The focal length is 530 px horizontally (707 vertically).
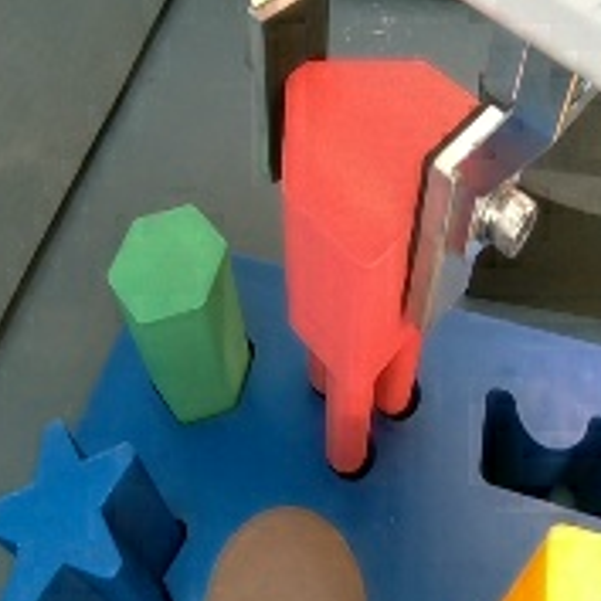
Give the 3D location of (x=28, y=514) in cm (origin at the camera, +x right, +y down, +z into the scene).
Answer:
(-7.4, 4.4, 14.6)

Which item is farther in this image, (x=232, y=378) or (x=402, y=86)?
(x=232, y=378)

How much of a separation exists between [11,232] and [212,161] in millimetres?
124

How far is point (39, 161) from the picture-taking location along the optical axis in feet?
1.099

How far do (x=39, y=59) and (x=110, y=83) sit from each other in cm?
4.8

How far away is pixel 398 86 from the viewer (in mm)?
147

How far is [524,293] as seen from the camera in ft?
0.922

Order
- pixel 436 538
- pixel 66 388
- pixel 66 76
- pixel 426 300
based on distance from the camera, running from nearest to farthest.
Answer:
pixel 426 300, pixel 436 538, pixel 66 388, pixel 66 76

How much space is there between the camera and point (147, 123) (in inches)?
15.06

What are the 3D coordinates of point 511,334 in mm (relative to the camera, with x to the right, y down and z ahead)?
(89, 11, 220)

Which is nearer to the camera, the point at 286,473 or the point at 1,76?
the point at 286,473

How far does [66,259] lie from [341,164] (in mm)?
248

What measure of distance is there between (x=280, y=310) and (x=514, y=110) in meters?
0.143

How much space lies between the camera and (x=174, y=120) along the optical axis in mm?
383

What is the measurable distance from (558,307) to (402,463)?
0.451 feet

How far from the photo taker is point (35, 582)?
0.138 metres

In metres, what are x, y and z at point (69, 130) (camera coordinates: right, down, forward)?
(-0.150, -0.083, 0.354)

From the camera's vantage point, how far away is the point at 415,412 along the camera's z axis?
0.207 m

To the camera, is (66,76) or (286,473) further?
(66,76)

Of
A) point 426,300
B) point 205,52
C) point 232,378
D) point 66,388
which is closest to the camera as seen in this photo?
point 426,300

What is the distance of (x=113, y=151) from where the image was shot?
1.218ft

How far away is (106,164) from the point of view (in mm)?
366

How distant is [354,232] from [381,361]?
0.031m
